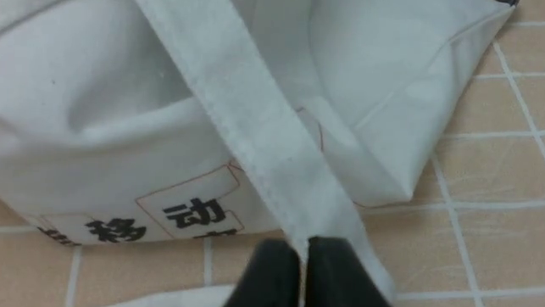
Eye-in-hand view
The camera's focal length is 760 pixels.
[INFO] lens-to-bag at (81,69) distance: 19.7 cm.
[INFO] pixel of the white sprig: No white sprig in this image.
